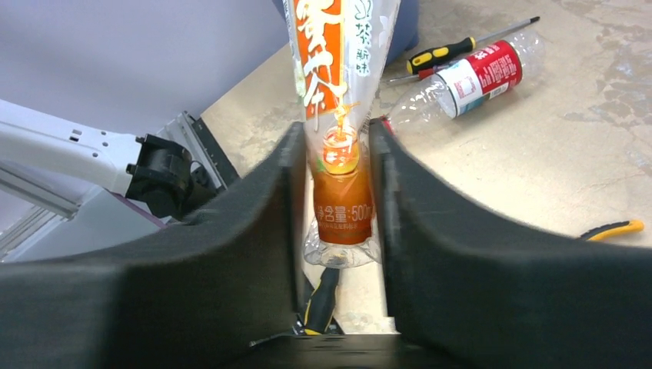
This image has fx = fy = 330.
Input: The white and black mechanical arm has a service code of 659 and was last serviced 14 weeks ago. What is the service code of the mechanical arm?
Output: 659
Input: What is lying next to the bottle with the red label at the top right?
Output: A yellow and black screwdriver
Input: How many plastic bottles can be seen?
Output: There are two plastic bottles.
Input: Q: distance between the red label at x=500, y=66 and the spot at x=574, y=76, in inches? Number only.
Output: 3.9
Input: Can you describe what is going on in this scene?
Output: A dark gripper is holding a clear plastic bottle with an orange label over a pale, worn floor. Another empty bottle and some yellow and black tools lie on the floor. A white and black mechanical arm is visible on the left.
